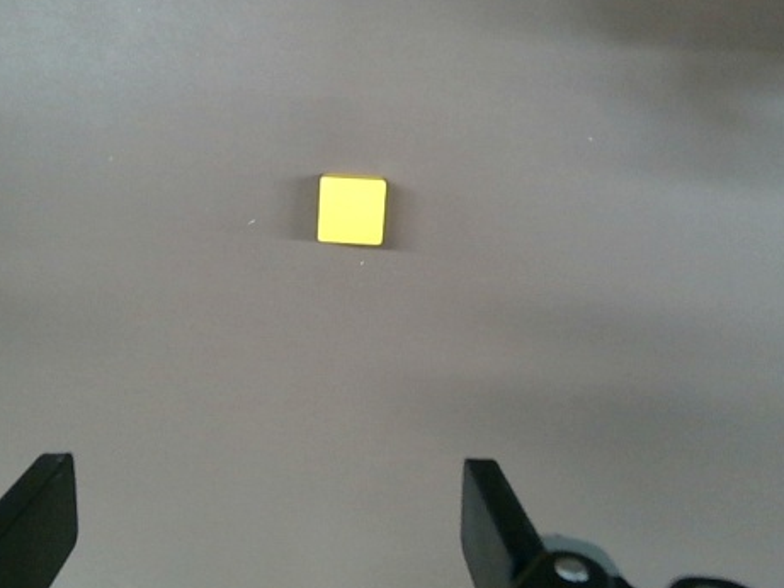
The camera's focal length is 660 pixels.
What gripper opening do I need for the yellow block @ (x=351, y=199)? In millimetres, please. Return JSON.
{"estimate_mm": 51}
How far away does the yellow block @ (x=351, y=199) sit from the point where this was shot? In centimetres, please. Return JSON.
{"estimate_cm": 50.5}
